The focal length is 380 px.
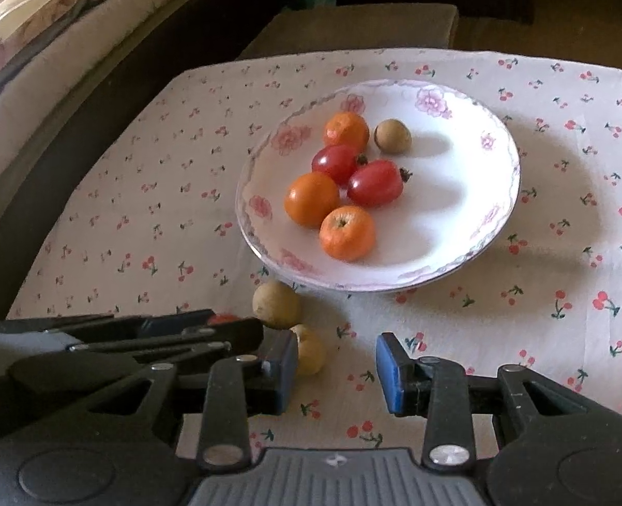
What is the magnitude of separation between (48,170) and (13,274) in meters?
0.125

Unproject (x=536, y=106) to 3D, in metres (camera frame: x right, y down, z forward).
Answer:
(0.187, -0.123, 0.265)

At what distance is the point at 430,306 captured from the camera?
21.0 cm

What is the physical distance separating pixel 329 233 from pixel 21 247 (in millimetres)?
349

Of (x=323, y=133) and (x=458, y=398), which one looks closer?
(x=458, y=398)

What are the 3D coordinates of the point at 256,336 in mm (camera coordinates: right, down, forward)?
(-30, 45, 206)

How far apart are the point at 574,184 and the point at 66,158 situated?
507 millimetres

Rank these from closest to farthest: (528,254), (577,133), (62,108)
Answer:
(528,254) → (577,133) → (62,108)

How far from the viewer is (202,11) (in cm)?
52.6

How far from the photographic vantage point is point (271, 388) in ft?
0.311

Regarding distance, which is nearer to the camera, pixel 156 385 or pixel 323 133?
pixel 156 385

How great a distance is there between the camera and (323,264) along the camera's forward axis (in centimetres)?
23.2

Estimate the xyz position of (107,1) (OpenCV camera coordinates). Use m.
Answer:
(-0.279, -0.332, 0.380)

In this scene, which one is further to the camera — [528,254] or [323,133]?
[323,133]

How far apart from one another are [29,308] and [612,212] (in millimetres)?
506

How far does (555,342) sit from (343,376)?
121 mm

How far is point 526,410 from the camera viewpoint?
0.211 ft

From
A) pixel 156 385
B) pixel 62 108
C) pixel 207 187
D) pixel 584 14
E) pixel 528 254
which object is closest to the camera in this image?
pixel 156 385

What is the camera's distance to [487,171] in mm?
227

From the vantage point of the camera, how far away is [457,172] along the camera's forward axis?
0.246m

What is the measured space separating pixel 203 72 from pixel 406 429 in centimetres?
47.0

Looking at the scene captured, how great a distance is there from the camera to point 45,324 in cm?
16.8

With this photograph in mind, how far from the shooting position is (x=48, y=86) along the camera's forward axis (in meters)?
0.337
